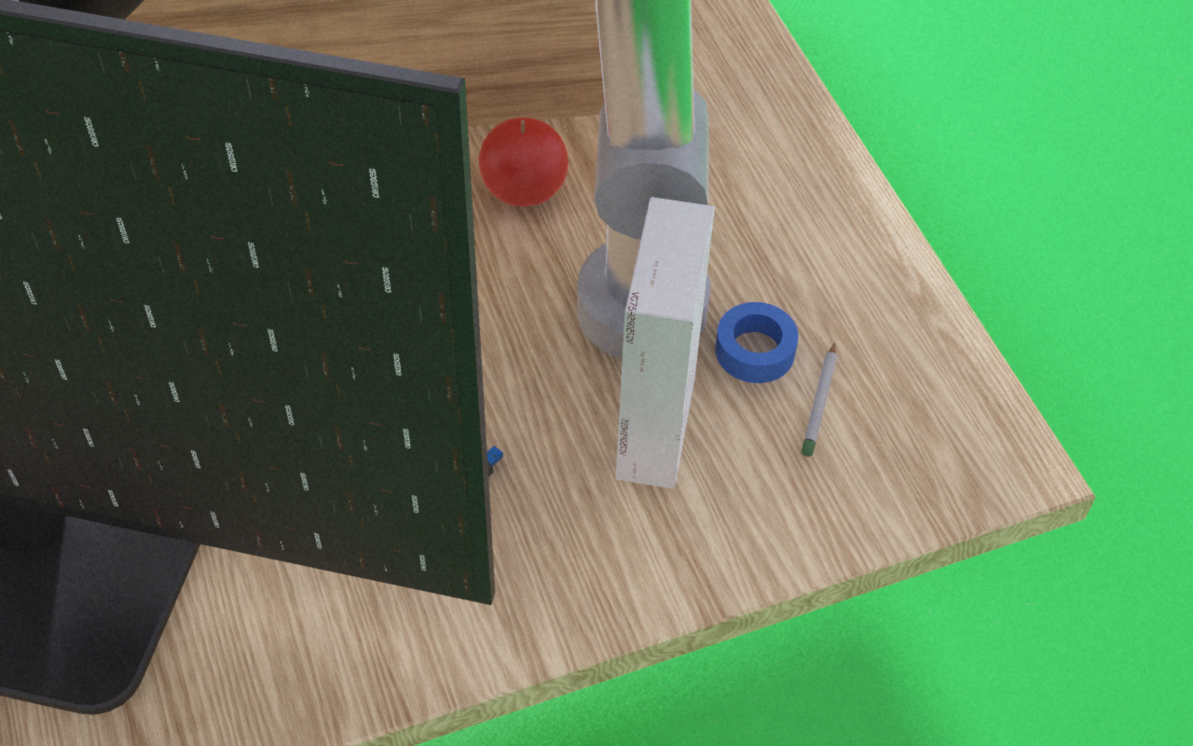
<question>Looking at this photo, what's the depth of the box at pixel 662,340? Use a full sentence.</question>
<answer>The distance from the camera to the box at pixel 662,340 is 888mm.</answer>
<question>Estimate how far from the lens the pen at pixel 819,402 is. Use a full sentence.</question>
<answer>The camera is separated from the pen at pixel 819,402 by 1037mm.</answer>
<question>From this vantage point, how far off is the point at 506,88? Use a full sentence.</question>
<answer>The depth of the point at 506,88 is 1164mm.</answer>
<question>How far into the scene is the point at 481,250, counting from the camera? Use a full sentence.</question>
<answer>As far as I can tell, the point at 481,250 is 1118mm from the camera.</answer>
<question>What's the camera's distance to the point at 163,0? Use a full sentence.</question>
<answer>The estimated depth of the point at 163,0 from the camera is 1056mm.</answer>
<question>Along the viewing direction, how far away is the point at 65,523? Use a full sentence.</question>
<answer>The camera sees the point at 65,523 at a depth of 969mm.</answer>
